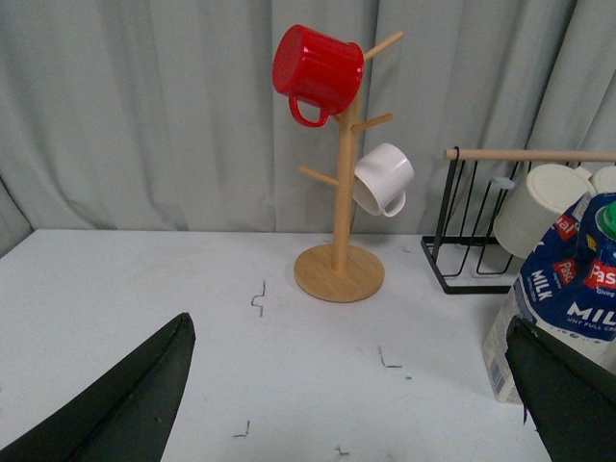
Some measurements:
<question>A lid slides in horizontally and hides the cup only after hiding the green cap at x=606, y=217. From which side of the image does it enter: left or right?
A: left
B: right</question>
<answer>B</answer>
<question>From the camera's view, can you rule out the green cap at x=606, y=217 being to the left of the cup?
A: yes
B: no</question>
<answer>A</answer>
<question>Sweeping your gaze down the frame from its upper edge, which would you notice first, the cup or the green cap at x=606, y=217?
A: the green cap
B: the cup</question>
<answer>B</answer>
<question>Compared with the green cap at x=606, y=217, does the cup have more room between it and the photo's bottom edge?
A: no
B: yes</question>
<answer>B</answer>
